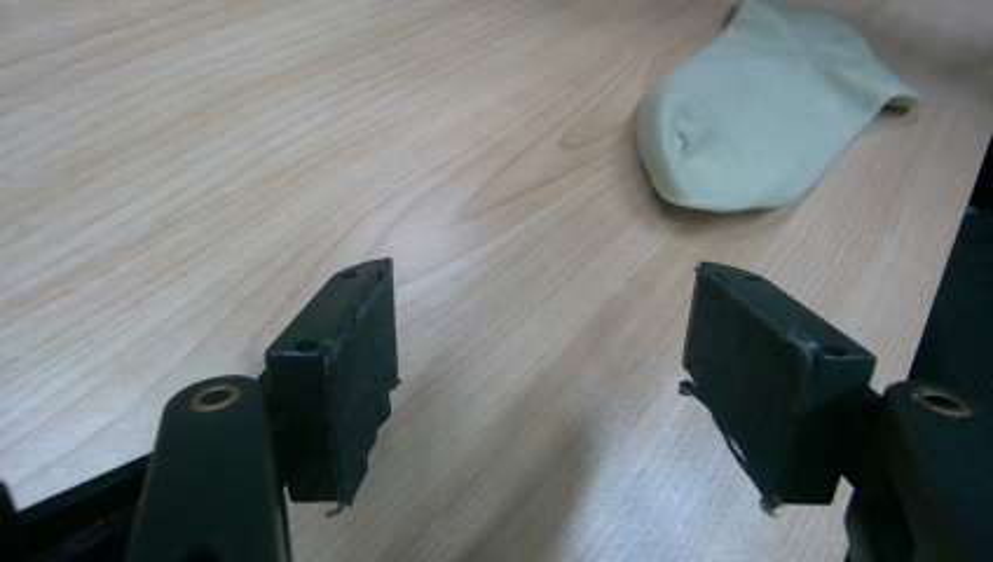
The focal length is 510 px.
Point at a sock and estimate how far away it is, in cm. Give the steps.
Pixel: (750, 118)
Edge pixels: (700, 51), (819, 175)
Size in pixels = sqrt((819 - 700)^2 + (175 - 51)^2) = 172 px
True size: about 7.2 cm
Depth = focal length * true size / size in pixels = 510 * 7.2 / 172 = 21.3 cm
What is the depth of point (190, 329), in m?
0.113
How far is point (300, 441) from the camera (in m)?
0.068
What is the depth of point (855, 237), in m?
0.180
